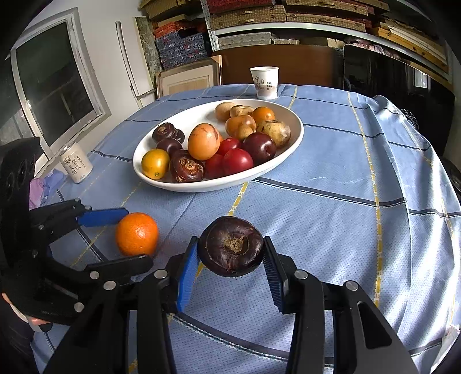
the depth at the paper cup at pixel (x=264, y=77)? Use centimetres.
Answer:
It's roughly 35.3 centimetres from the lens.
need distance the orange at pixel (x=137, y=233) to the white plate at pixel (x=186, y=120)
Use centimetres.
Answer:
The distance is about 26.6 centimetres.
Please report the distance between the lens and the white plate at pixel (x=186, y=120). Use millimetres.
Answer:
That's 327 millimetres.
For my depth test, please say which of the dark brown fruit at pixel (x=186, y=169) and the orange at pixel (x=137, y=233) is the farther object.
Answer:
It would be the dark brown fruit.
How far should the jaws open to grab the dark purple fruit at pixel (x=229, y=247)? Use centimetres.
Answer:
The dark purple fruit at pixel (x=229, y=247): about 4.1 centimetres.
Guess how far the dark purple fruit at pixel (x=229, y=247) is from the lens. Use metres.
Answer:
Depth: 0.108 metres.
